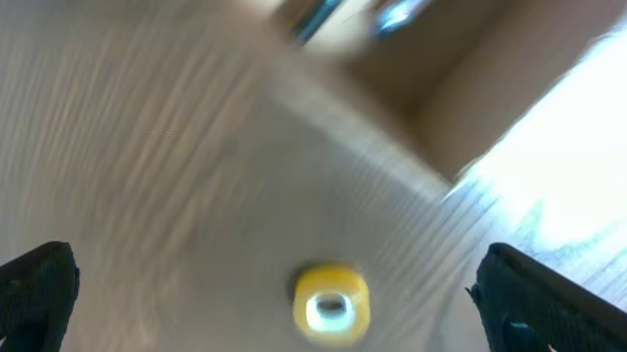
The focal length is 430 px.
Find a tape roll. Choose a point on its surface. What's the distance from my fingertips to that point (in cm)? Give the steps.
Where the fingertips would meet: pixel (265, 267), depth ≈ 9.5 cm
Tape roll: pixel (330, 293), depth ≈ 30.9 cm
Ahead = object depth - fingertip depth = 30.9 - 9.5 = 21.4 cm
Right of the fingertips ≈ 4.5 cm
Down from the fingertips ≈ 9.4 cm
Straight-line distance = √(ahead² + right² + down²) = √(21.4² + 4.5² + 9.4²) = 23.8 cm
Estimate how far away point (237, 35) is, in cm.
27.8
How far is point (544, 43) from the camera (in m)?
0.221
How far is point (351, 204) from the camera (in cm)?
30.3
